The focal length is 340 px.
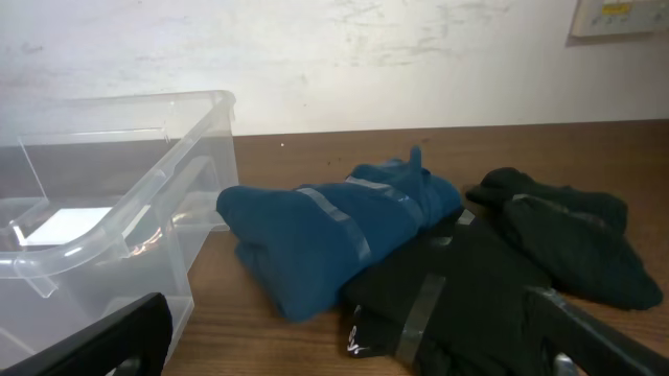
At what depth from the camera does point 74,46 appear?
0.57 m

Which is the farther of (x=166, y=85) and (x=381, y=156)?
(x=166, y=85)

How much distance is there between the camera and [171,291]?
28.6 cm

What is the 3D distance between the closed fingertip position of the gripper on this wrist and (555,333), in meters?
0.05

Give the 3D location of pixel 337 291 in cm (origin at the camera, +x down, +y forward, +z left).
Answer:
(8.0, 25.7, -0.4)

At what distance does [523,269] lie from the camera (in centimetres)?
25.1

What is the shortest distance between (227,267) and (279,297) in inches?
4.36

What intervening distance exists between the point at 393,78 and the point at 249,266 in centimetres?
40.0

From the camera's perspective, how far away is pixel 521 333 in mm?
87

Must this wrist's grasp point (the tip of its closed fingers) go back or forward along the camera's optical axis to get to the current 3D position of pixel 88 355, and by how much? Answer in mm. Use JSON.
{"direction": "back", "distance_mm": 32}

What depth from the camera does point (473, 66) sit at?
0.54 m

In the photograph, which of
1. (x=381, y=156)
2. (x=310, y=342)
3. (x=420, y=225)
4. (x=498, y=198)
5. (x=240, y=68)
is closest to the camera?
(x=310, y=342)

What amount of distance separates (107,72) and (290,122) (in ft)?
1.08

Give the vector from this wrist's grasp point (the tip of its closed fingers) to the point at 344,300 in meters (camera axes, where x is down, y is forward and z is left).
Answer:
(0.055, 0.173, -0.010)

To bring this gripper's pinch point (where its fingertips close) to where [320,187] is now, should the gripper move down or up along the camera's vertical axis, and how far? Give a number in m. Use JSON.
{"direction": "up", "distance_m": 0.034}

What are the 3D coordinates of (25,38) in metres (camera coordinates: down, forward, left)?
(-0.250, 0.566, 0.514)

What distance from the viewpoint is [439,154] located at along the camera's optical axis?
1.693 feet

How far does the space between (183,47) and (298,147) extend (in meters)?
0.25

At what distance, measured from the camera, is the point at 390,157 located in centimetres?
52.0

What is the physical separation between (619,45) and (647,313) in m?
0.44

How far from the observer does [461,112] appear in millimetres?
586

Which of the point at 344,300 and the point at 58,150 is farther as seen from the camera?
the point at 58,150

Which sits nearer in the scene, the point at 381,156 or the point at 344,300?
the point at 344,300

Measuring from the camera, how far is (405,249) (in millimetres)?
276

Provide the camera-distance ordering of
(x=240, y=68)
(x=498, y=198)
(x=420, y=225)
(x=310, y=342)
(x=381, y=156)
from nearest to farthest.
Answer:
(x=310, y=342)
(x=420, y=225)
(x=498, y=198)
(x=381, y=156)
(x=240, y=68)

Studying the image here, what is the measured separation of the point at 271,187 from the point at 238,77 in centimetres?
23.0

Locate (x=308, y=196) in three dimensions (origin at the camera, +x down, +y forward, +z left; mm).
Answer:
(9, 295, 20)
